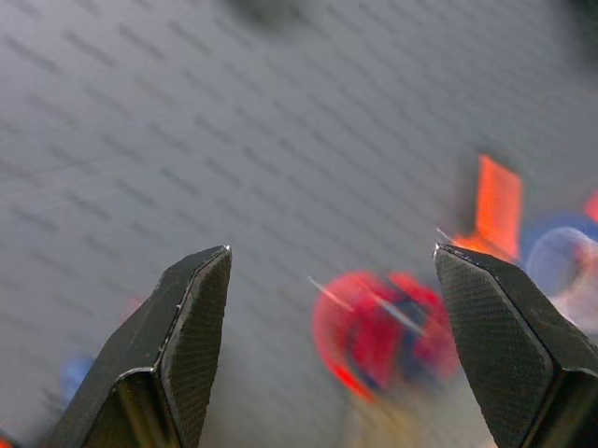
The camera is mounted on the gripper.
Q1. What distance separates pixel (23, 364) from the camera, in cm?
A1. About 21.9 cm from the camera.

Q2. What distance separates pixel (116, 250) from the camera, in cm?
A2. About 22.8 cm from the camera.

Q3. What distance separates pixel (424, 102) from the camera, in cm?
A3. About 29.8 cm from the camera.

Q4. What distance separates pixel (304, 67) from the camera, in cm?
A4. About 25.2 cm from the camera.

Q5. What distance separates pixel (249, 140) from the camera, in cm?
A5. About 24.8 cm from the camera.

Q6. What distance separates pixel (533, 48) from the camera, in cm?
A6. About 33.1 cm from the camera.

